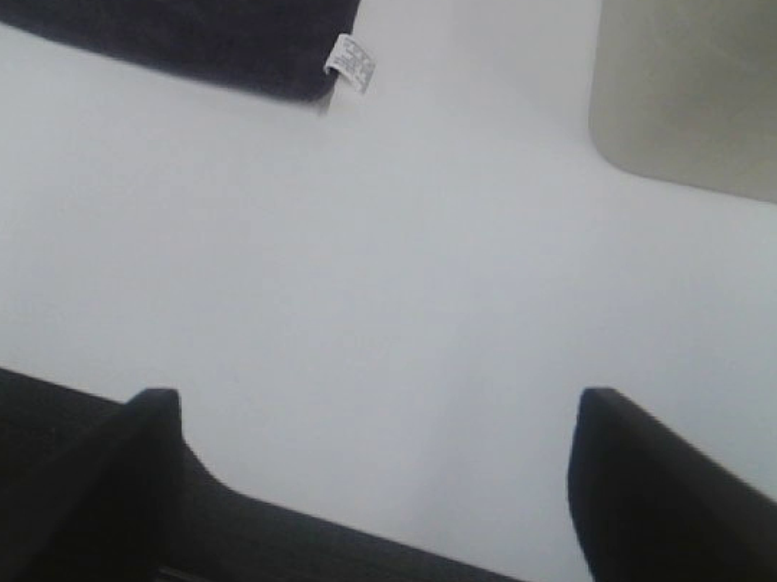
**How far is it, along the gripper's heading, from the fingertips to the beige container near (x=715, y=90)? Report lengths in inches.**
8.4in

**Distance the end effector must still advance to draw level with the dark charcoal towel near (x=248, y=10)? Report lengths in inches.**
13.8in

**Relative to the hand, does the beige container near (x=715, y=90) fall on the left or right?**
right

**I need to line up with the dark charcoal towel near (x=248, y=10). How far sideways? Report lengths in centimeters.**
6.9cm left

